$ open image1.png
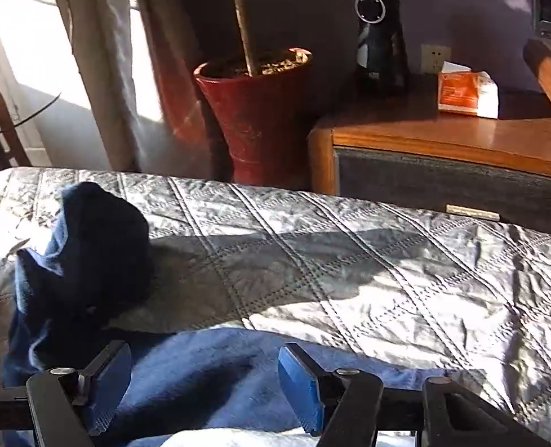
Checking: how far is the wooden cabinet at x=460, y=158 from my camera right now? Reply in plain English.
The wooden cabinet at x=460, y=158 is at a depth of 69.0 centimeters.
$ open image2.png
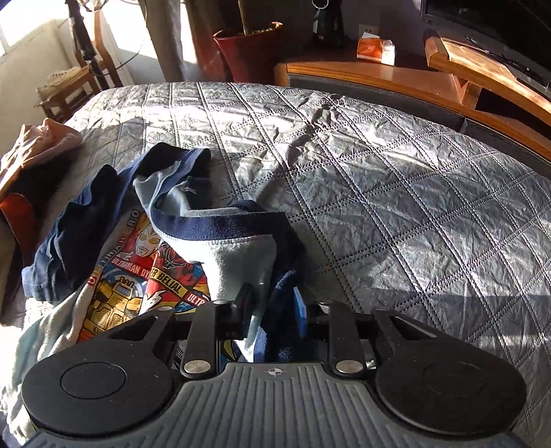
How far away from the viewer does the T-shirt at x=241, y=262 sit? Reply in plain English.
The range from the camera to the T-shirt at x=241, y=262 is 14.1 centimeters.
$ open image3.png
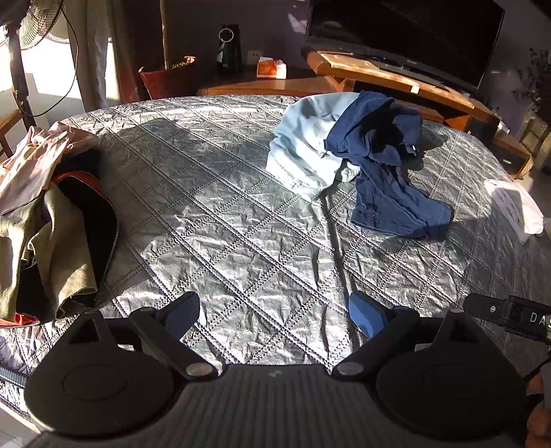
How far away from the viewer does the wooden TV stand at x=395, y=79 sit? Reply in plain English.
Measured from the camera, the wooden TV stand at x=395, y=79 is 84.7 centimeters away.
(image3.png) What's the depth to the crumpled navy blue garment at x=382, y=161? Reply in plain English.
The image puts the crumpled navy blue garment at x=382, y=161 at a depth of 33.3 centimeters.
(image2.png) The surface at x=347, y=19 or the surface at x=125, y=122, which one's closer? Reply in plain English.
Between the surface at x=125, y=122 and the surface at x=347, y=19, the lens is nearest to the surface at x=125, y=122.
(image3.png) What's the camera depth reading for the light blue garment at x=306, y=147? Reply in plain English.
Along the camera's viewing axis, the light blue garment at x=306, y=147 is 35.0 centimeters out.
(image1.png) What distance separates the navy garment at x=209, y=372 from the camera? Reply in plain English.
The depth of the navy garment at x=209, y=372 is 22.4 centimeters.
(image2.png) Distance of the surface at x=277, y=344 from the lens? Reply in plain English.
Seen from the camera, the surface at x=277, y=344 lies at a depth of 12.5 centimeters.
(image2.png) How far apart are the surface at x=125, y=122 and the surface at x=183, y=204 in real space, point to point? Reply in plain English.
Straight-line distance, the surface at x=125, y=122 to the surface at x=183, y=204: 29.5 centimeters.
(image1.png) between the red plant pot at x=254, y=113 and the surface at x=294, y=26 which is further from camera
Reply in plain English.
Given the red plant pot at x=254, y=113 and the surface at x=294, y=26, the farther one from the lens is the surface at x=294, y=26.
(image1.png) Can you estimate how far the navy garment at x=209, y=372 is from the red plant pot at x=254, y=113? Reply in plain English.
The straight-line distance between the red plant pot at x=254, y=113 and the navy garment at x=209, y=372 is 66.4 centimeters.
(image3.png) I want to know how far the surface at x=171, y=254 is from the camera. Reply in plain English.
From the look of it, the surface at x=171, y=254 is 25.6 centimeters from the camera.
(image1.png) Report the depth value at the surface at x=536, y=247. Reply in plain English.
The surface at x=536, y=247 appears at a camera distance of 27.7 centimeters.
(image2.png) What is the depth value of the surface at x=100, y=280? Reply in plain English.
The surface at x=100, y=280 lies at roughly 18.4 centimeters from the camera.
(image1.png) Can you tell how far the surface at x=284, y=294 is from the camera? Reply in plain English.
Seen from the camera, the surface at x=284, y=294 lies at a depth of 27.1 centimeters.
